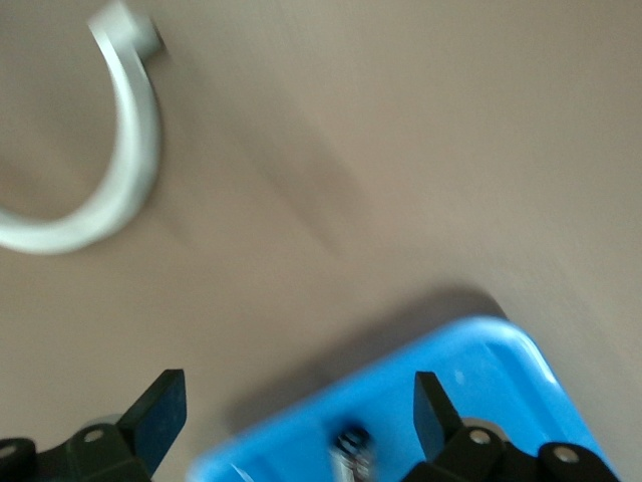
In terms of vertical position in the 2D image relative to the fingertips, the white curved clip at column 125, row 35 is further up.
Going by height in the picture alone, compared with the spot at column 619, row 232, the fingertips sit lower.
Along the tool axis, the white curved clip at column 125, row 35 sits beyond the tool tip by 6.1 cm.
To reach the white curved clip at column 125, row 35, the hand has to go left.
